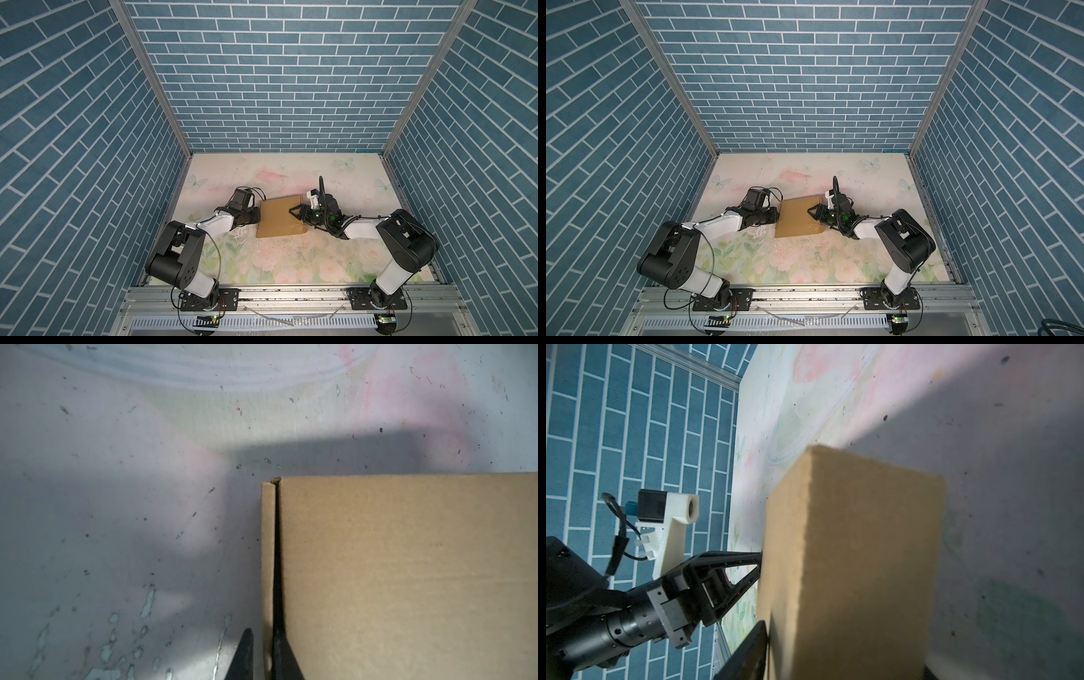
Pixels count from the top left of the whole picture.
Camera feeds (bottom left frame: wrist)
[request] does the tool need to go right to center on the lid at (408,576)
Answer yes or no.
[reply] yes
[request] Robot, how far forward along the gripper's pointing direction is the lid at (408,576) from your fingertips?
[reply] About 0.9 in, forward only.
